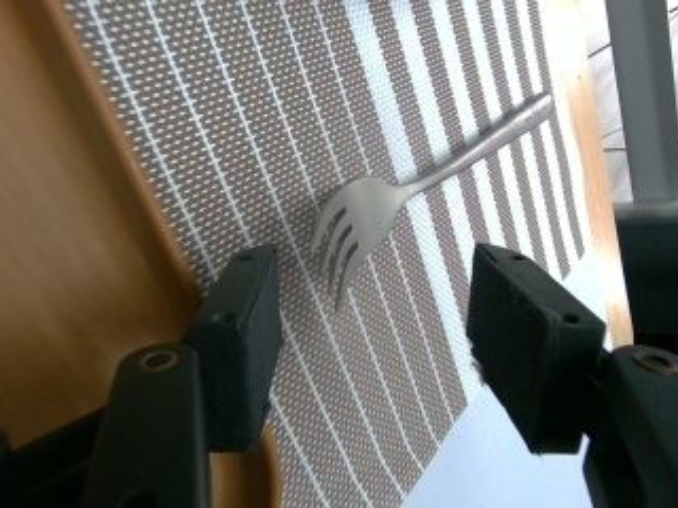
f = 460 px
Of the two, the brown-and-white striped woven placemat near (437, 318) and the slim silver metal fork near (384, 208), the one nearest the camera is the slim silver metal fork.
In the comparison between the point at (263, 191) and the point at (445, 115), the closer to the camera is the point at (263, 191).
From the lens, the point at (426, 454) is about 6.9 in away.
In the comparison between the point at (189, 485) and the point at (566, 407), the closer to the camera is the point at (189, 485).
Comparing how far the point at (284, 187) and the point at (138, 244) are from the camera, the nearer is the point at (138, 244).
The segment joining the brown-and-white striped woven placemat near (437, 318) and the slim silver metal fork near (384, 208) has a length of 2.1 in.
